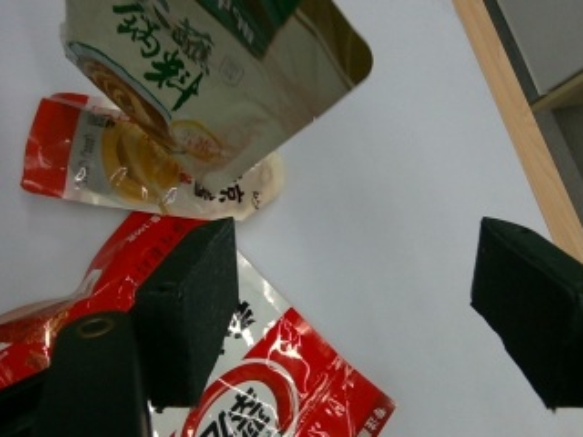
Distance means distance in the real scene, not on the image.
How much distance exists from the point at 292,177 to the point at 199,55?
0.566 feet

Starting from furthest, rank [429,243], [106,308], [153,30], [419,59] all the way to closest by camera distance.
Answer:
[419,59] > [429,243] > [106,308] > [153,30]

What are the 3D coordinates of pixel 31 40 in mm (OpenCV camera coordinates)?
(-179, -123, 287)

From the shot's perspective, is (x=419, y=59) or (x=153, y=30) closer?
(x=153, y=30)

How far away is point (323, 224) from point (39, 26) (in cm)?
24.9

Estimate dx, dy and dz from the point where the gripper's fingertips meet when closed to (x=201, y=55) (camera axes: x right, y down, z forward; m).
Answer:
(-0.052, -0.069, 0.044)

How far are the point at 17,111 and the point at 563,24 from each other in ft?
5.019

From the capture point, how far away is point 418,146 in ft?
1.229

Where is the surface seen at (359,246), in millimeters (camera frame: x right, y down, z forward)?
(57, 23, 323)

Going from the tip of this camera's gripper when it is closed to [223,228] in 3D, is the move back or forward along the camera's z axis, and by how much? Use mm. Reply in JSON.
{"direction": "back", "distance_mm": 18}

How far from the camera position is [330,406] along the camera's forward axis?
26.8 cm

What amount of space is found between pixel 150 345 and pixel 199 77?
0.406 ft

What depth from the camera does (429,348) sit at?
0.316m

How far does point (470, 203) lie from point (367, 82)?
15.5 cm

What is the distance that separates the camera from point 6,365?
0.215 metres

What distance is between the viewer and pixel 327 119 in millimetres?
349

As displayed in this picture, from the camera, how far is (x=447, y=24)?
0.441 m

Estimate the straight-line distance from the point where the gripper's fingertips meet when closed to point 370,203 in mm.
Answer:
234

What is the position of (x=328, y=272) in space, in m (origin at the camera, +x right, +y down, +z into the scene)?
(0.030, 0.042, 0.307)

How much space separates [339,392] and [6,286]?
0.709ft

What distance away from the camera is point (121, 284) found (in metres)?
0.238

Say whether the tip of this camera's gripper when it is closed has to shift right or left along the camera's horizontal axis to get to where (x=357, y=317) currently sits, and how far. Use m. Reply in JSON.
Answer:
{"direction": "right", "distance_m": 0.034}

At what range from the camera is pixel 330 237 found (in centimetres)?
31.7

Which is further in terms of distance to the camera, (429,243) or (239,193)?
(429,243)

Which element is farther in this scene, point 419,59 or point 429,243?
point 419,59

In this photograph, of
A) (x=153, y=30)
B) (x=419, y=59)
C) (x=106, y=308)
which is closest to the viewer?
(x=153, y=30)

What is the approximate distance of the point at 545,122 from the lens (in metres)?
1.420
